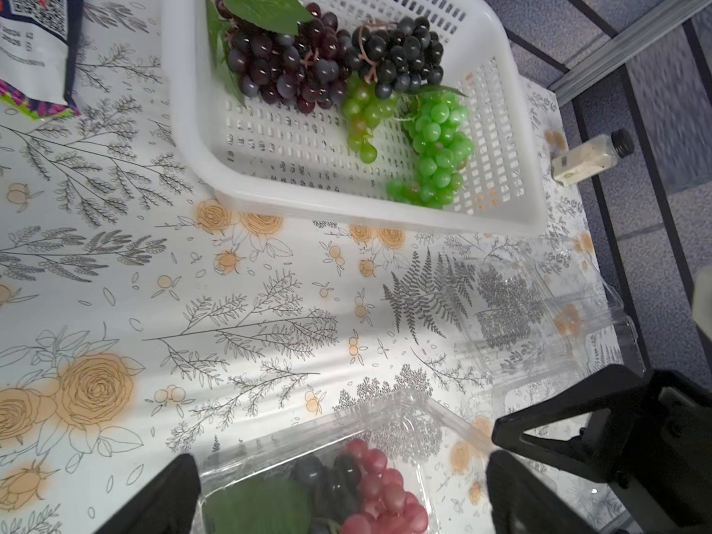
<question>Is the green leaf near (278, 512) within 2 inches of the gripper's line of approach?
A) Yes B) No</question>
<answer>B)</answer>
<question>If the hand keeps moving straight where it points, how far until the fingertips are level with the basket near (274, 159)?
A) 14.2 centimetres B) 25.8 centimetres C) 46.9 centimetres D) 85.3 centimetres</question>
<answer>B)</answer>
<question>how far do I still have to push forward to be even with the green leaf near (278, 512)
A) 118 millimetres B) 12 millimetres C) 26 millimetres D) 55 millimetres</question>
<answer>D)</answer>
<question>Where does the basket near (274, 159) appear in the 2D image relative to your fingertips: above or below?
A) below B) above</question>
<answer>B)</answer>
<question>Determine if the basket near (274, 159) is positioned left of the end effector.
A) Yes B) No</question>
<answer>A)</answer>
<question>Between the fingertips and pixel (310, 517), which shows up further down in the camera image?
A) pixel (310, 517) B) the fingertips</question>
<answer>A)</answer>
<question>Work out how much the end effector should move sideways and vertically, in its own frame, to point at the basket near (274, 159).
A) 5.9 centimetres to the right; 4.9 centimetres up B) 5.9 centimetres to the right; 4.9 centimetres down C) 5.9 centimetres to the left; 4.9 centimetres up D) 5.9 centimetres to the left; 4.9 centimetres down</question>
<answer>C)</answer>
